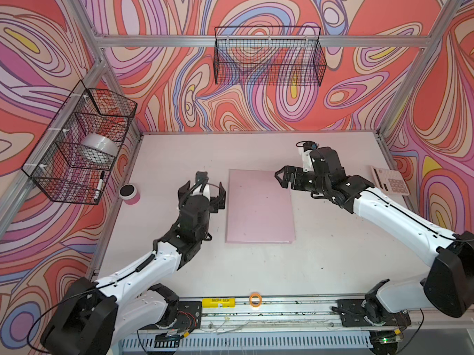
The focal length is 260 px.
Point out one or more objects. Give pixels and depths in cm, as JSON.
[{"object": "pink tape roll", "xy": [127, 192], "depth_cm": 95.6}, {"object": "orange ring", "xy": [254, 294], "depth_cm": 77.9}, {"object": "white tape roll", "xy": [94, 141], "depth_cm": 76.5}]
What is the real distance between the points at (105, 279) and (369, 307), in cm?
63.3
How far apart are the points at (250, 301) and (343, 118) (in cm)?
90.6
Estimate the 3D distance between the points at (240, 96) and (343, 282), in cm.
81.9
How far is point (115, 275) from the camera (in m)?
0.474
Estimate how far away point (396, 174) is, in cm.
107.6
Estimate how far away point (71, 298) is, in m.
0.419
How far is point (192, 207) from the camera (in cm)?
62.0
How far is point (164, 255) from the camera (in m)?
0.558
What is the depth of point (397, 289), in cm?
58.0
